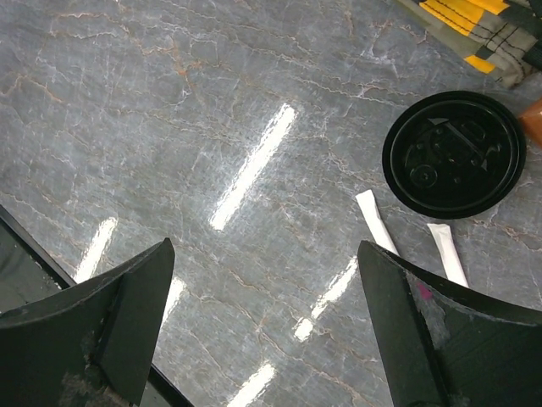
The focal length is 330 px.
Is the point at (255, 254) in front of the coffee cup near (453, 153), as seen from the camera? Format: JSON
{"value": false}
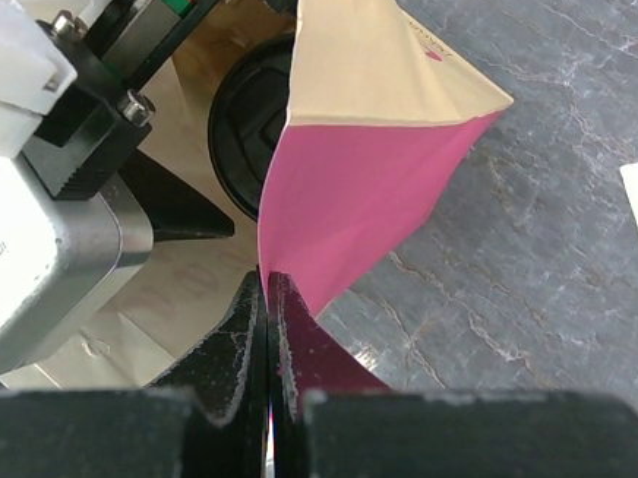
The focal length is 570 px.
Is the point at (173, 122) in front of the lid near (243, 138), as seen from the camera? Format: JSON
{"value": false}
